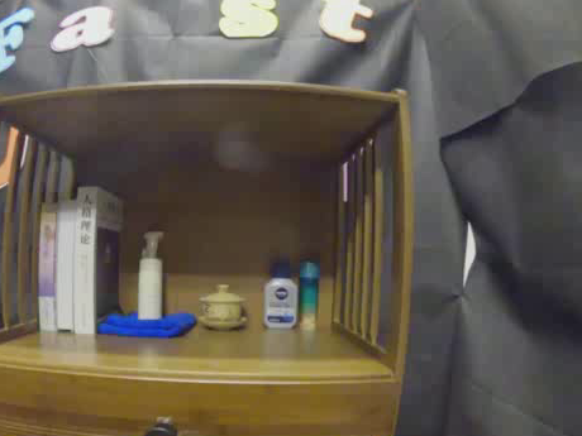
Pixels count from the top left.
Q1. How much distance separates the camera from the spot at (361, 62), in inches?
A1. 47.5 in from the camera.

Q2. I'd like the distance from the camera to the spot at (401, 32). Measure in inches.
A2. It's roughly 47.8 in from the lens.

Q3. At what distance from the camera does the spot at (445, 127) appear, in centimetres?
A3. Roughly 112.0 cm.

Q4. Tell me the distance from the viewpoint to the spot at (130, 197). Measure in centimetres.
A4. Roughly 76.9 cm from the viewpoint.

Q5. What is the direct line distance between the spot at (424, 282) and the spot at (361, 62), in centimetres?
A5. It's about 80.1 cm.

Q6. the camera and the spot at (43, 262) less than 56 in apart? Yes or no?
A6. Yes.

